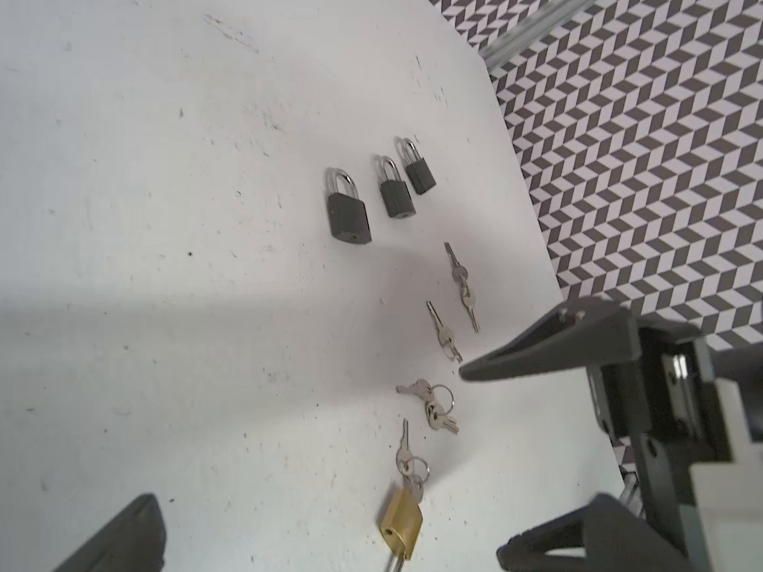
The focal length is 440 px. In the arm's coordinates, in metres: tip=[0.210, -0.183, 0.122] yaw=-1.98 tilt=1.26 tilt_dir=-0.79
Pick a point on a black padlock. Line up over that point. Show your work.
Black padlock: at (345, 209)
Spot straight below the gripper: (125, 556)
Error right in the image ≈ 0.087 m
Error up in the image ≈ 0.194 m
Image right, in the arm's axes = (cos(yaw), sin(yaw)) = (cos(-1.98), sin(-1.98)) = (-0.398, -0.917)
Image up, in the arm's axes = (-sin(yaw), cos(yaw)) = (0.917, -0.398)
Move = error right × image right + error up × image up = 0.087 × (-0.398, -0.917) + 0.194 × (0.917, -0.398) = (0.143, -0.157) m
New position = tip + move = (0.210, -0.183) + (0.143, -0.157) = (0.353, -0.340) m
Distance to move = √(0.143² + (-0.157)²) = 0.212 m
Lined up before the move (within 0.02 m)? 0.212 ≥ 0.02, so no
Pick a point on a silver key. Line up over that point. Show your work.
Silver key: at (443, 331)
Spot straight below the gripper: (125, 556)
Error right in the image ≈ 0.214 m
Error up in the image ≈ 0.158 m
Image right, in the arm's axes = (cos(yaw), sin(yaw)) = (cos(-1.98), sin(-1.98)) = (-0.398, -0.917)
Image up, in the arm's axes = (-sin(yaw), cos(yaw)) = (0.917, -0.398)
Move = error right × image right + error up × image up = 0.214 × (-0.398, -0.917) + 0.158 × (0.917, -0.398) = (0.060, -0.259) m
New position = tip + move = (0.210, -0.183) + (0.060, -0.259) = (0.270, -0.442) m
Distance to move = √(0.060² + (-0.259)²) = 0.266 m
Lined up before the move (within 0.02 m)? 0.266 ≥ 0.02, so no
